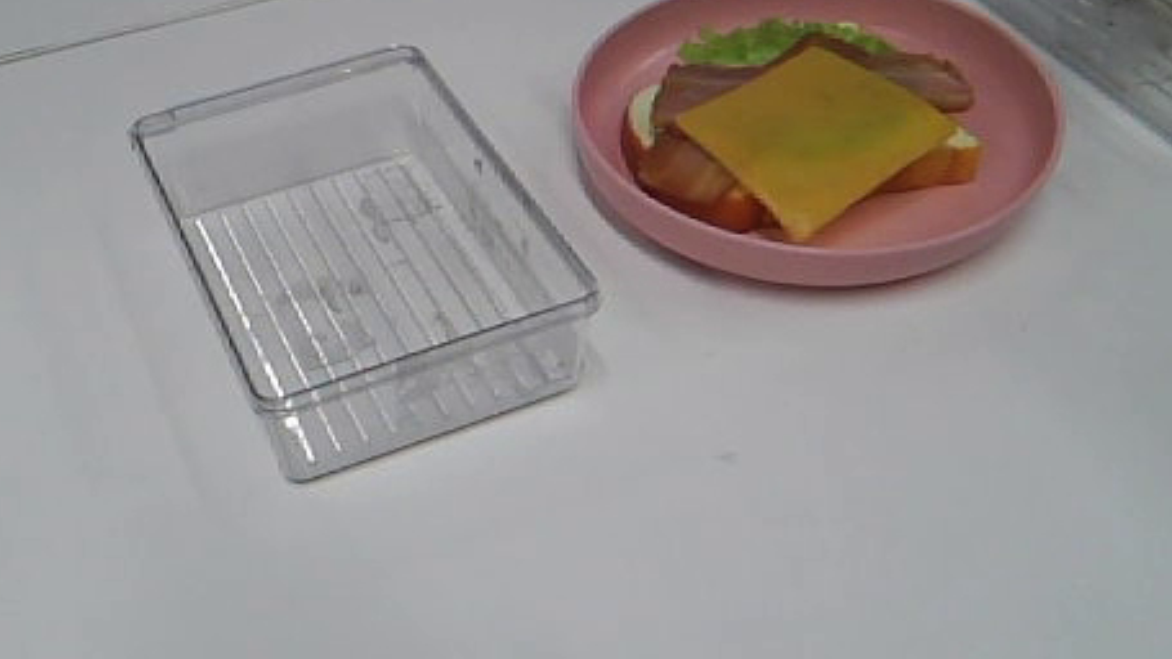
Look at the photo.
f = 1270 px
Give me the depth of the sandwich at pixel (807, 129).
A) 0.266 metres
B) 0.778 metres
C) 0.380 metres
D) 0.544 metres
D
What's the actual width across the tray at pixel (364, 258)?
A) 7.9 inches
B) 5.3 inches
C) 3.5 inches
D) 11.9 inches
B
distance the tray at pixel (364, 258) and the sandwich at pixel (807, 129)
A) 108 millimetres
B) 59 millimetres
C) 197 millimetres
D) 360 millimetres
C
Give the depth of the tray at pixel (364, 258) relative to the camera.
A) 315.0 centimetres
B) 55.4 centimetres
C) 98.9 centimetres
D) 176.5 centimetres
B
